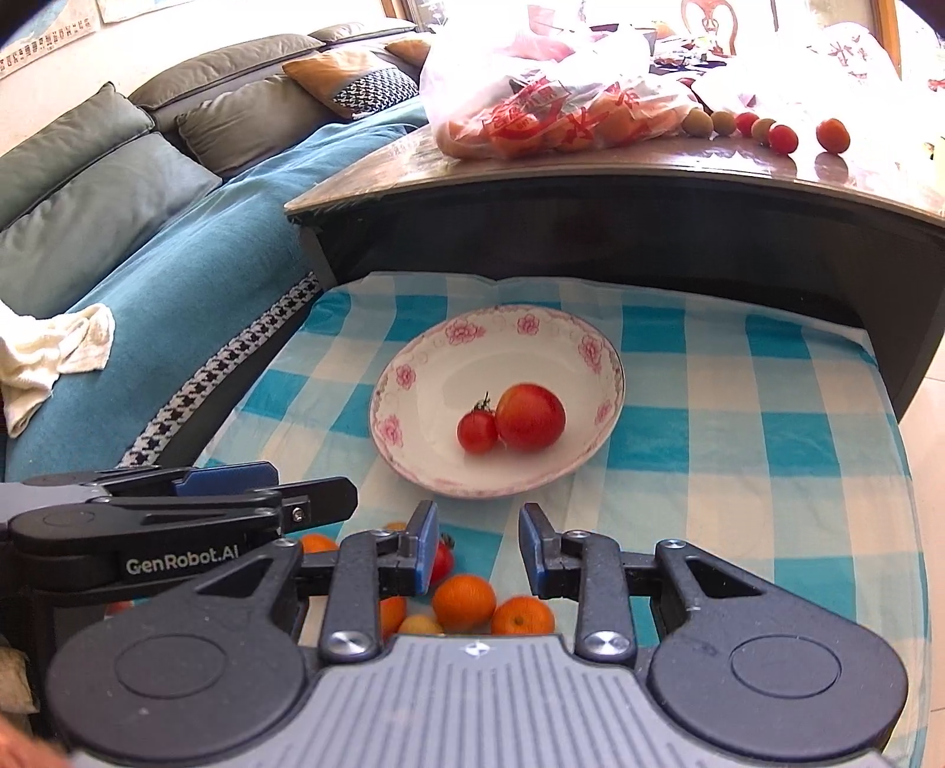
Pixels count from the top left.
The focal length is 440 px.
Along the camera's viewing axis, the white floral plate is 372 mm out.
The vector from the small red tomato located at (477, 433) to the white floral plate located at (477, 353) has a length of 99 mm.
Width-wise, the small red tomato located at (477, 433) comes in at 28 mm.
